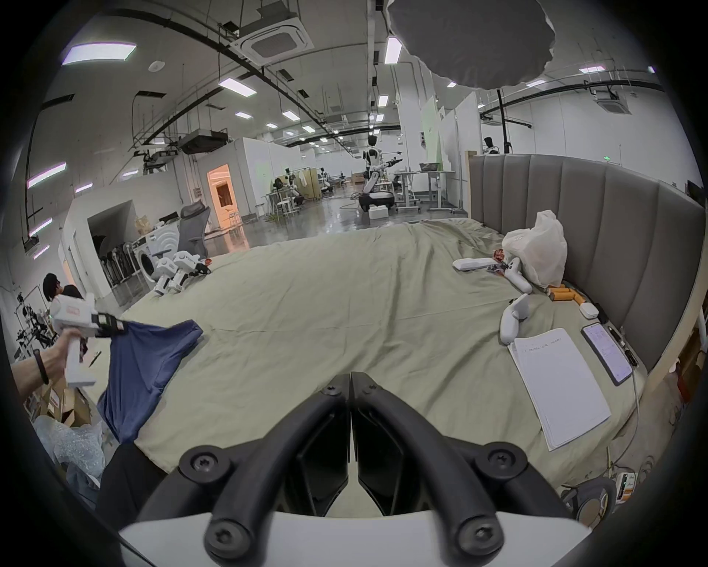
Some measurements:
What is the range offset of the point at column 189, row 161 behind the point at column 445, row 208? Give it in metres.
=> about 1.61 meters
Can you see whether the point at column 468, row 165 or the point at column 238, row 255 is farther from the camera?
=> the point at column 238, row 255
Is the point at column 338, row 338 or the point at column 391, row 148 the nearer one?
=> the point at column 338, row 338
